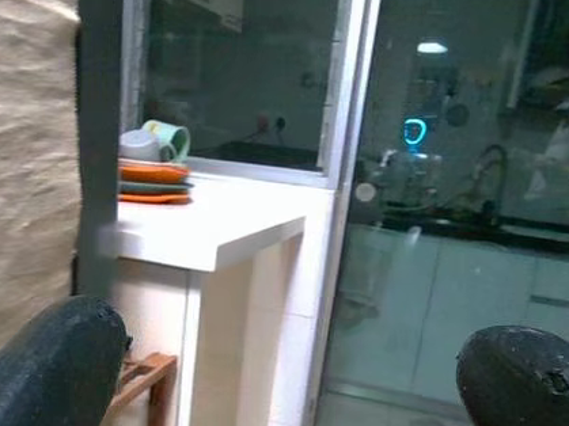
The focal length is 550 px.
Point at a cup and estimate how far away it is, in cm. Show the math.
Position in the image: (174, 137)
Endpoints: (152, 119), (187, 154)
Size in pixels = sqrt((187 - 152)**2 + (154 - 119)**2) = 49 px
True size ~ 8.9 cm
Distance from the camera = focal length * true size / size in pixels = 550 * 8.9 / 49 = 99.9 cm
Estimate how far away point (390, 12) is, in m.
1.073
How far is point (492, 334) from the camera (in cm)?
9.5
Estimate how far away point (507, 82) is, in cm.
105.5
